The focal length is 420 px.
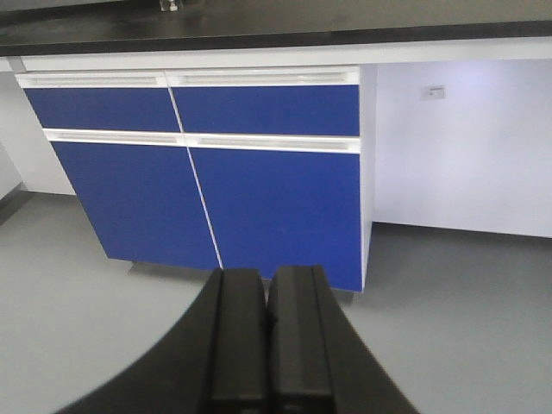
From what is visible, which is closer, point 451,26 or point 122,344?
point 451,26

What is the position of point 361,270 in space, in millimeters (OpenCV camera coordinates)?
(234, 200, 1036)

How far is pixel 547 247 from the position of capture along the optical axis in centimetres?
120.7

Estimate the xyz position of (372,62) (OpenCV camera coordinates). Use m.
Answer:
(0.179, -0.213, 0.716)

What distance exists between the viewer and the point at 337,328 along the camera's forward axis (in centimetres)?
8.8

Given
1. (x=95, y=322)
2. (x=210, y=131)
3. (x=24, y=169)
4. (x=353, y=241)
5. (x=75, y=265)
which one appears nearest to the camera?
(x=210, y=131)

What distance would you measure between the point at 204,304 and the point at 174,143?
0.892 metres

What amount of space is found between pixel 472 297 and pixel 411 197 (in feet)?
1.047

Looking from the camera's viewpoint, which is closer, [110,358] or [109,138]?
[109,138]

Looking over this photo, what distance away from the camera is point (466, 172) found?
46.26 inches

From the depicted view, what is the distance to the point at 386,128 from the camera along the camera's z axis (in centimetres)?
116.5

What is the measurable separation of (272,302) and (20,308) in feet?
4.679

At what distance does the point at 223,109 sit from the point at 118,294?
0.715 m

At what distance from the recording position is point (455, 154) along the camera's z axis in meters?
1.154

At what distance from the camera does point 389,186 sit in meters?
1.270

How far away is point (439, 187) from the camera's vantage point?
122.6cm

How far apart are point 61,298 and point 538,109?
1400mm

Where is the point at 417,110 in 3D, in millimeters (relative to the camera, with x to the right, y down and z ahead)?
(397, -205, 1111)

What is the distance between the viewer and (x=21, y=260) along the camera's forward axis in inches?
57.23

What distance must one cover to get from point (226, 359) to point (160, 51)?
2.664 ft

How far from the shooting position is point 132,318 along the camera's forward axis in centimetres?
118.5

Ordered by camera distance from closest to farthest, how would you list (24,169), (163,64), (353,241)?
(163,64), (353,241), (24,169)

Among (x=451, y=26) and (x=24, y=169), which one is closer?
(x=451, y=26)
